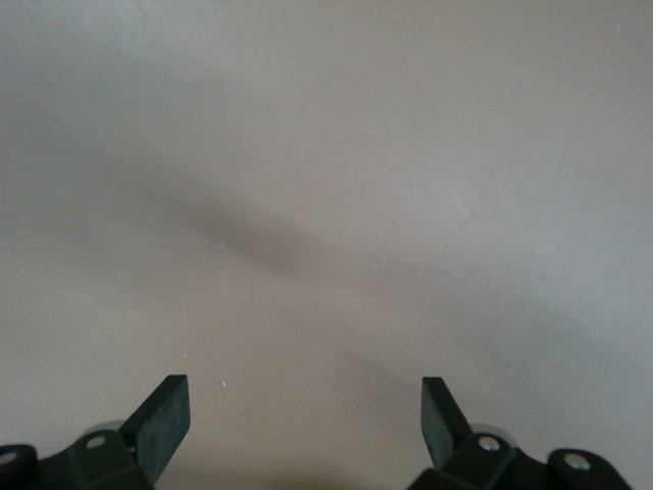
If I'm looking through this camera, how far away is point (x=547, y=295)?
roughly 27.7 centimeters
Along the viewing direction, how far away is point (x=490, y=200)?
roughly 26.1 centimeters
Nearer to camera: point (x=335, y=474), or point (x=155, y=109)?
point (x=155, y=109)
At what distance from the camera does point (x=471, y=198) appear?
roughly 26.0 centimeters
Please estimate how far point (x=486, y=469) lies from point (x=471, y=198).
roughly 19.5 centimeters
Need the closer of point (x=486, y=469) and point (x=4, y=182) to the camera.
point (x=486, y=469)
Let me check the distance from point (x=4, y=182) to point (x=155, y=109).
roughly 11.1 centimeters
